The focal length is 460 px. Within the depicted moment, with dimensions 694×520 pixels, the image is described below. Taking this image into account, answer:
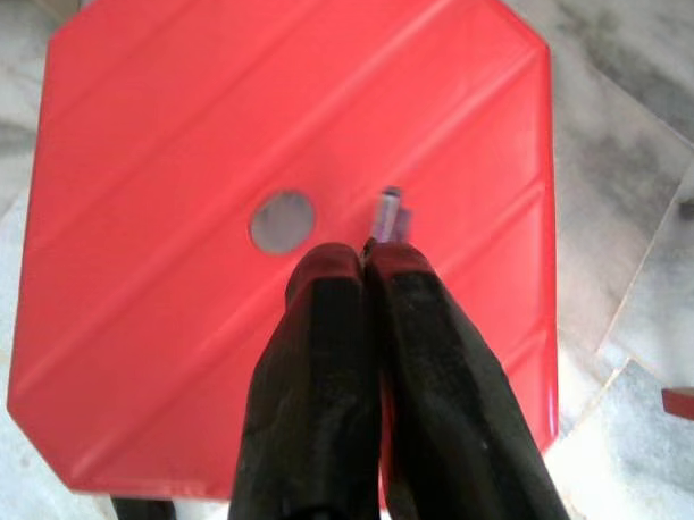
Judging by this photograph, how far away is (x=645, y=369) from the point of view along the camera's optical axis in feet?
2.08

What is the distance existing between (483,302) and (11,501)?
760mm

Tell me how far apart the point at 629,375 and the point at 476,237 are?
1.829 feet

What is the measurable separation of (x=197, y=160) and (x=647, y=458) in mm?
699

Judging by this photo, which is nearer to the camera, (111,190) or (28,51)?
(111,190)

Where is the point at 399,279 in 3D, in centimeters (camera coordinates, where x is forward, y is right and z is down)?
(7.1, 0.8, 0.3)

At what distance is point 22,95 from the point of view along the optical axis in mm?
727

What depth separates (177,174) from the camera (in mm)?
233

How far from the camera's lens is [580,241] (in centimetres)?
65.2

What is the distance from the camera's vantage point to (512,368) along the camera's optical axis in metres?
0.21

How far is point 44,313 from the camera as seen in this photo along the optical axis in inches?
9.02

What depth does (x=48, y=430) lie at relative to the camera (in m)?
0.22

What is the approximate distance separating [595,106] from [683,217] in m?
0.20

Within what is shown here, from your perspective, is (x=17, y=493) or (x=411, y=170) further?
(x=17, y=493)

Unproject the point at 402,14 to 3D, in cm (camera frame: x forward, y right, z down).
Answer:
(23.7, 2.9, -13.0)

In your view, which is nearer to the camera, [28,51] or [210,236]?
[210,236]

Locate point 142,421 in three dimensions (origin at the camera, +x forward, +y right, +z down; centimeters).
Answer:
(22.0, -9.8, 7.8)

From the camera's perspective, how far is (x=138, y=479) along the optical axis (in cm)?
21.7

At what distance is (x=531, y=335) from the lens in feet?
0.69

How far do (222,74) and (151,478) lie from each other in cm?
20.5

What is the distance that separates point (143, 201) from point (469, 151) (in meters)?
0.17
